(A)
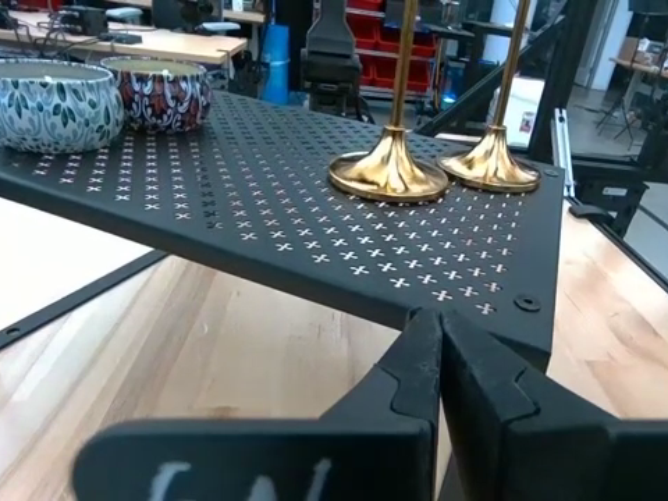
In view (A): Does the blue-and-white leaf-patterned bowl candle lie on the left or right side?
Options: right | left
left
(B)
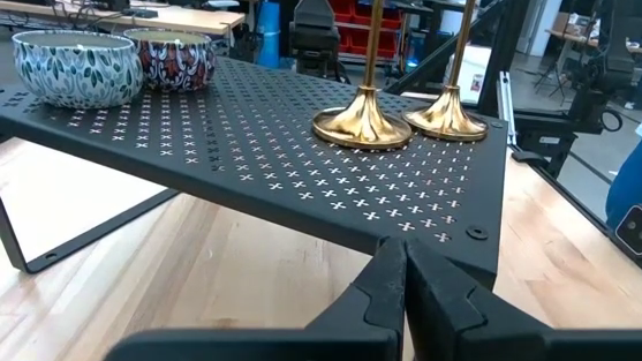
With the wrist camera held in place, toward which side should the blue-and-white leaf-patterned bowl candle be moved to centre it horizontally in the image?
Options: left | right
right
